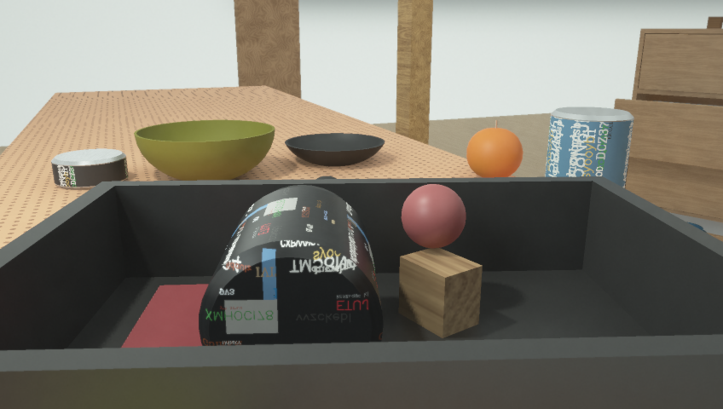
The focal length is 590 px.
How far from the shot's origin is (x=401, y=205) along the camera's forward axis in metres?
0.445

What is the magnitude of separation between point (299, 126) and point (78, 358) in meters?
0.994

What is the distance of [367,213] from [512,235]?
11.3cm

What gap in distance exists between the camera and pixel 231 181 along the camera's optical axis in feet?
1.450

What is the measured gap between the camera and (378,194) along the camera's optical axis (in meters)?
0.442

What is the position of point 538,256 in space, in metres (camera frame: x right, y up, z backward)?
(0.137, -0.041, -0.462)

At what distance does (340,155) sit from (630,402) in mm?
610

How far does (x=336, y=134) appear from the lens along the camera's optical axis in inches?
36.26

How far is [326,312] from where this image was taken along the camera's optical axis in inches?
10.91

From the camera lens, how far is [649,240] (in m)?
0.367

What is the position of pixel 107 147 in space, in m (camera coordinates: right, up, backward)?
(-0.411, 0.092, -0.963)

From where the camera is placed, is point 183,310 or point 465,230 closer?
point 183,310

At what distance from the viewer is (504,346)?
0.213 m

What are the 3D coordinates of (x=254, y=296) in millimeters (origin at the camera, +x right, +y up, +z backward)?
(-49, -42, -273)

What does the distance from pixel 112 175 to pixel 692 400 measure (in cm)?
66.7

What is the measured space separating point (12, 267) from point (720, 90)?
1645mm

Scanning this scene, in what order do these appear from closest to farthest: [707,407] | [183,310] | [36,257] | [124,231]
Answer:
[707,407] → [36,257] → [183,310] → [124,231]

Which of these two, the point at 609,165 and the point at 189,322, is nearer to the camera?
the point at 189,322

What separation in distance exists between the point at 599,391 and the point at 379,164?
0.654m

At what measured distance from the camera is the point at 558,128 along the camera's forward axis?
0.557 metres

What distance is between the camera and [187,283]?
441 mm

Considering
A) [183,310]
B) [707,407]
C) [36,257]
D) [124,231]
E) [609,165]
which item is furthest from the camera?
[609,165]

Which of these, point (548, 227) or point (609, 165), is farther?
point (609, 165)
